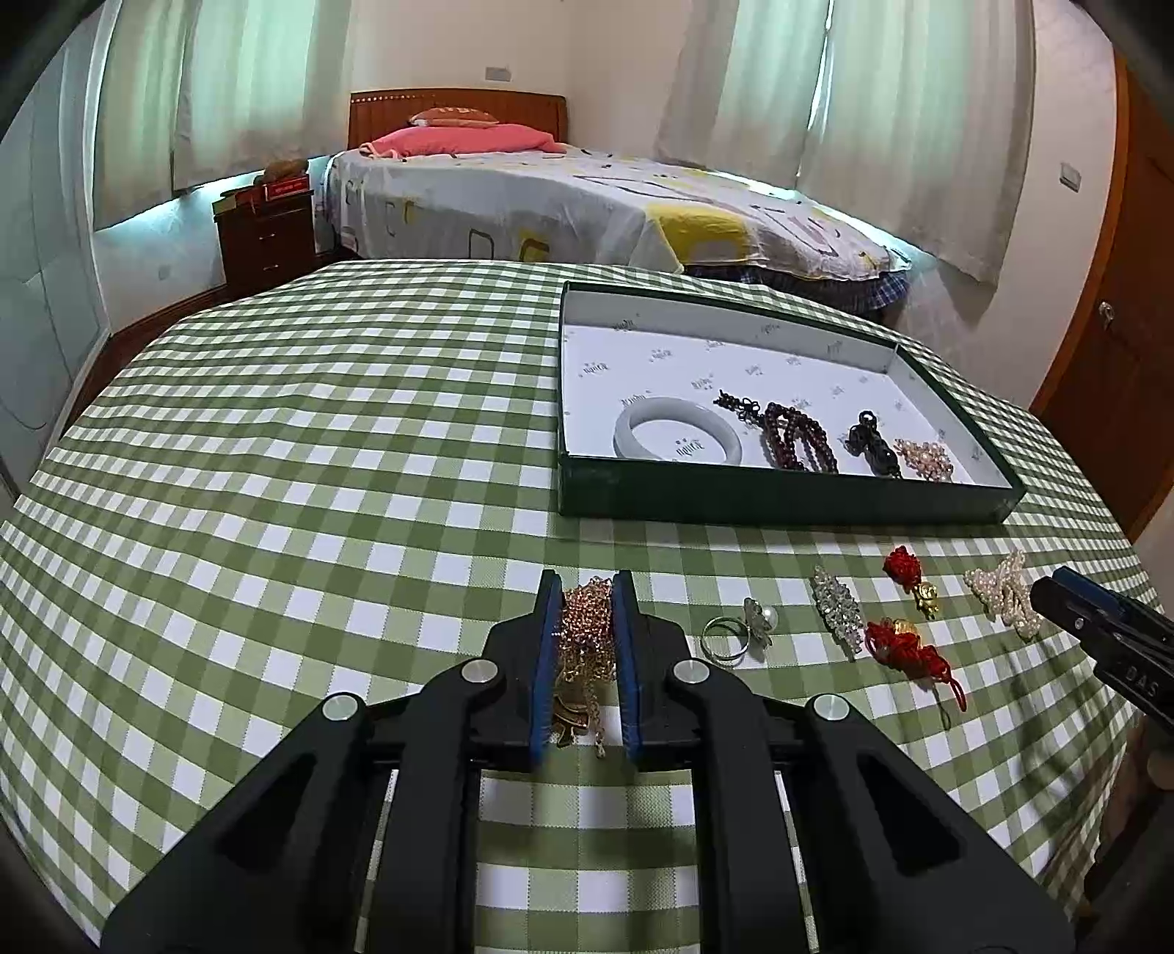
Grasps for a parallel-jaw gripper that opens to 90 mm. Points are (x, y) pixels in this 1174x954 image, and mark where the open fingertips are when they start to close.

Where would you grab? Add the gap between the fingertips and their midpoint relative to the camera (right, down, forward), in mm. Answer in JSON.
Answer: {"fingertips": [[717, 632], [798, 615]], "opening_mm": 38, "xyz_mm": [68, 59, 162]}

